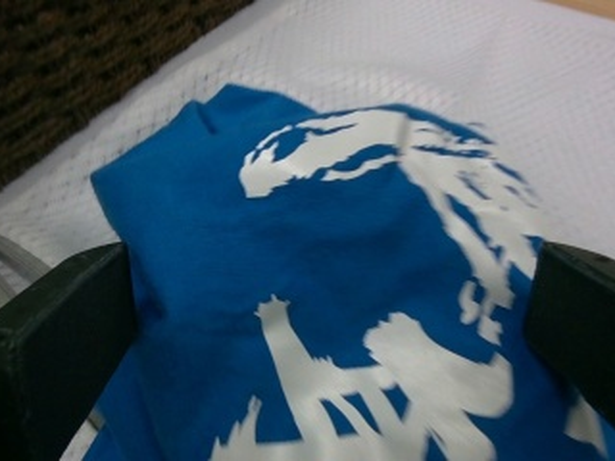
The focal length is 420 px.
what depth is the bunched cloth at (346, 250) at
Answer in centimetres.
10.5cm
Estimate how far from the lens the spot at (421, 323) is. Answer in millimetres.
96mm
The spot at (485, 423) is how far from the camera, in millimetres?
85mm
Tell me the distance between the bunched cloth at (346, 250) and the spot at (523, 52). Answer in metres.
0.231m
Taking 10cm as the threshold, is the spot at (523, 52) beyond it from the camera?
yes
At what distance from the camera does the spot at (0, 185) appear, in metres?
0.181m
